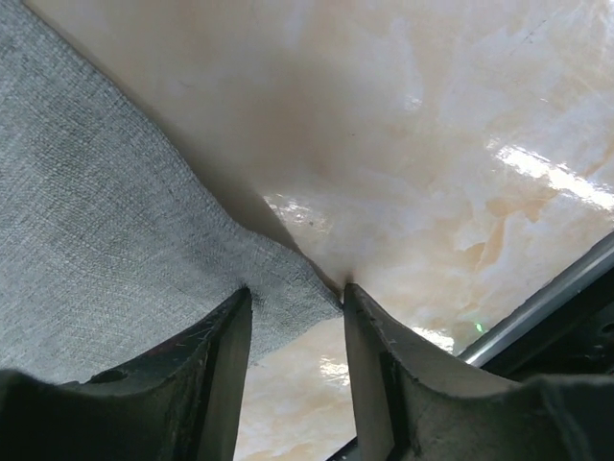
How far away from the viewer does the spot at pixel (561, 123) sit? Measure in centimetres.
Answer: 11.1 cm
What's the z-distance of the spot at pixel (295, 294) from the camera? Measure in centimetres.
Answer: 15.0 cm
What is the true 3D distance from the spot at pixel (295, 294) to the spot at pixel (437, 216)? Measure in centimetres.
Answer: 5.6 cm
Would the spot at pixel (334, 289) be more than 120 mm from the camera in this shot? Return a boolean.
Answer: True
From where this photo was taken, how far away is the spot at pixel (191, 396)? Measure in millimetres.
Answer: 73 mm
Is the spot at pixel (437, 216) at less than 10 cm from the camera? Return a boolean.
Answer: False
